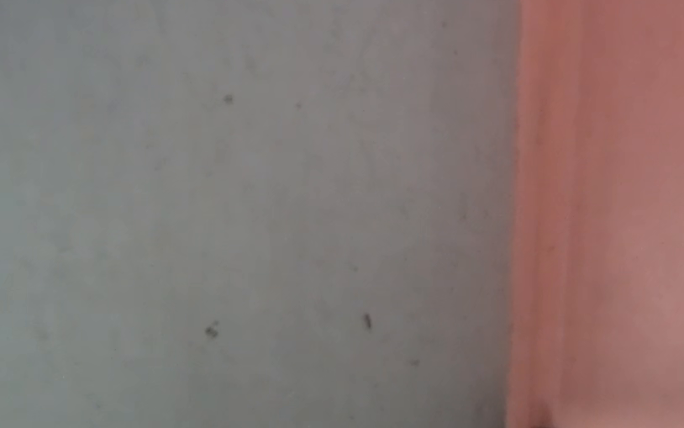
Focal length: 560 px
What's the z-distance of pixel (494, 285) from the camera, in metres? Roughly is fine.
0.09 m
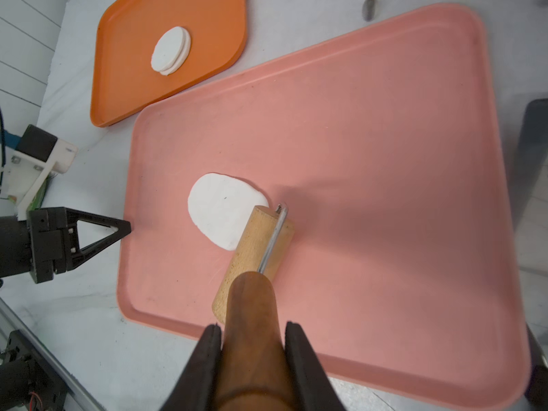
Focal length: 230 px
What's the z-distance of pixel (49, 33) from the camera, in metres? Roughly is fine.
0.51 m
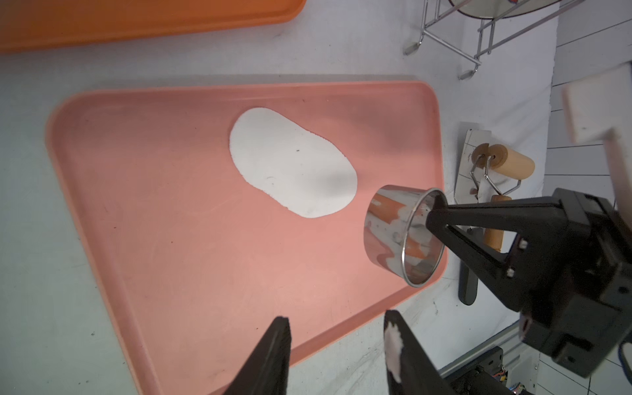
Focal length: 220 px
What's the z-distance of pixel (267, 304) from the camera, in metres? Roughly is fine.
0.23 m
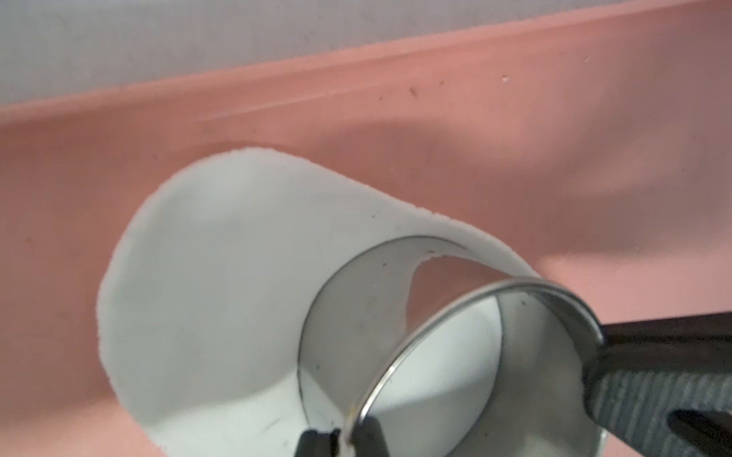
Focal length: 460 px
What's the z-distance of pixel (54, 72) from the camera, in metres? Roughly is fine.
0.07 m
